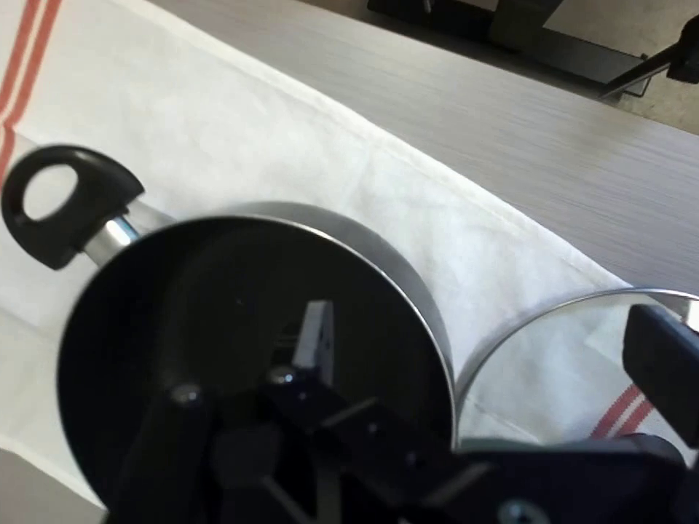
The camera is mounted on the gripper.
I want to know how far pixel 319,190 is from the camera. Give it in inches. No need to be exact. 16 in
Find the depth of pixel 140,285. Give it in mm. 379 mm
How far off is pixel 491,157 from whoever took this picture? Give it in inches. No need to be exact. 14 in
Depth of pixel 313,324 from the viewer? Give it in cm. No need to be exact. 14 cm
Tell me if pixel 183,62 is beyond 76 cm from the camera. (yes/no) no
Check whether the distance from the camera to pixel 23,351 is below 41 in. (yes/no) yes
